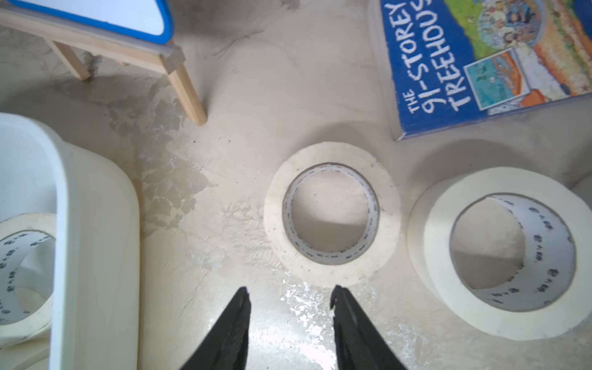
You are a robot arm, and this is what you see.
[request] How far do the fingertips need to slide left or right to match up with the book at <473, 60>? Tell me briefly.
[reply] About 15.3 centimeters right.
[request] Looking down from my wrist, is the wooden stand at <62, 32> off to my left? Reply YES or NO.
[reply] YES
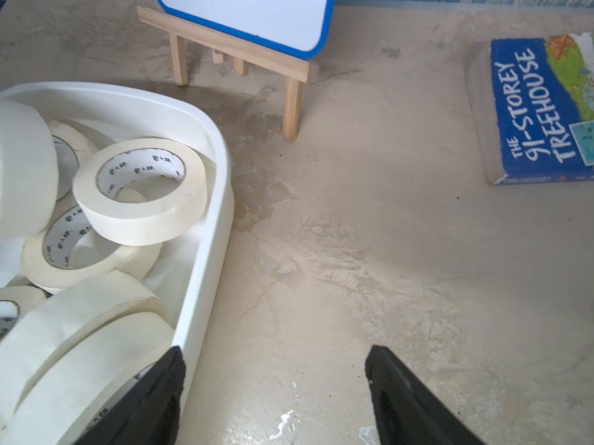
[request] How far do the fingertips need to slide left or right to match up with the book at <552, 90>? Tell me briefly.
[reply] About 26.0 centimeters right.
[request] Looking down from my wrist, is the pinched cream masking-tape roll at <112, 295> off to my left? Reply YES or NO.
[reply] YES
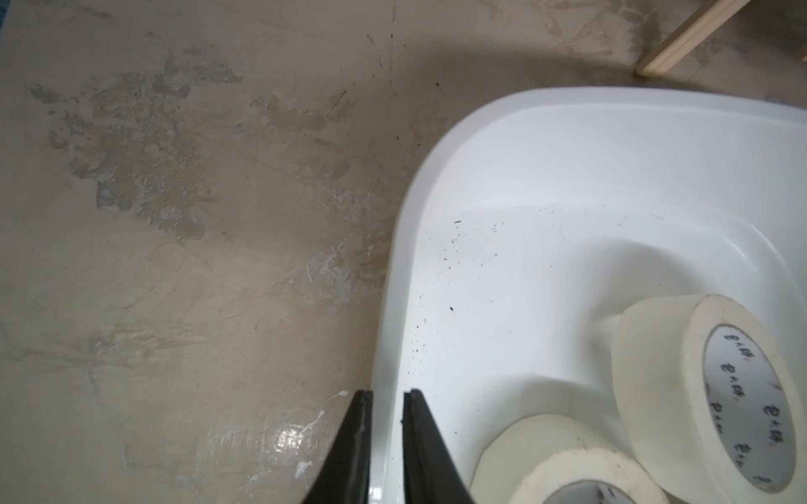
[request] How far do the fingertips need to slide left or right to match up with the pinched cream masking-tape roll at <704, 389>? Tell me briefly.
[reply] About 15.9 centimeters right.
